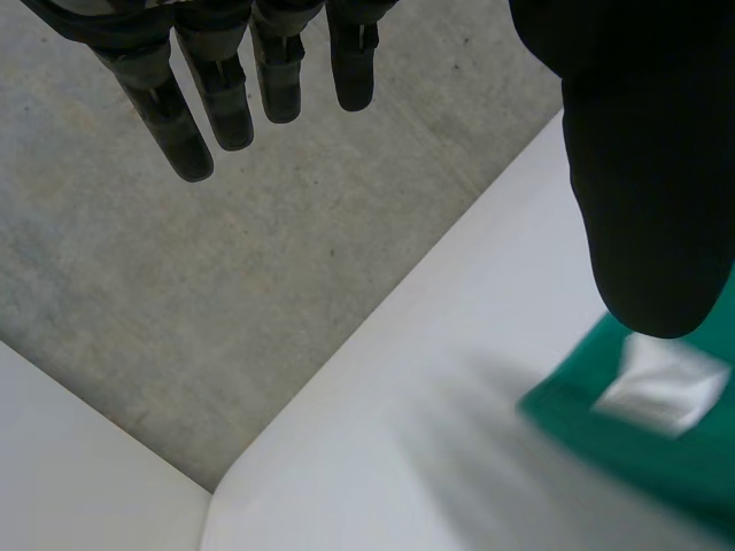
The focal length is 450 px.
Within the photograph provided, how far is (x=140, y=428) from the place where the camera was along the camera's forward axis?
23.61 inches

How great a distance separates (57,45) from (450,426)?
2.002ft

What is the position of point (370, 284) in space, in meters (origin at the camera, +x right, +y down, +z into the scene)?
(0.003, 0.007, 0.638)

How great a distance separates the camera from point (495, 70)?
0.64 meters

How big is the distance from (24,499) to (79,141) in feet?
1.30

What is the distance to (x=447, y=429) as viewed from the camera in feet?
1.20

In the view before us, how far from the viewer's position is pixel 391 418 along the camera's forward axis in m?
0.42

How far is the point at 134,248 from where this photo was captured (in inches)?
22.54

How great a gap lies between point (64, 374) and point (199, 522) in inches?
10.03

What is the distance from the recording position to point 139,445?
588 mm

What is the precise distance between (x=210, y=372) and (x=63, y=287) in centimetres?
21.1

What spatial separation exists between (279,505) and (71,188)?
0.45m

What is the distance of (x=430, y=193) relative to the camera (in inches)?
25.19

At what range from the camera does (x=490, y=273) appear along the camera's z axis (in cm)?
47.8

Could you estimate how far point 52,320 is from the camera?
22.19 inches

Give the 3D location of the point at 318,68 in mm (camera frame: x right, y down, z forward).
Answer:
(-66, -278, 590)

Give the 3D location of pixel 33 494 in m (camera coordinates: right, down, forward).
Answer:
(-0.307, 0.197, 0.410)

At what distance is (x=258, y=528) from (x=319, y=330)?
261mm
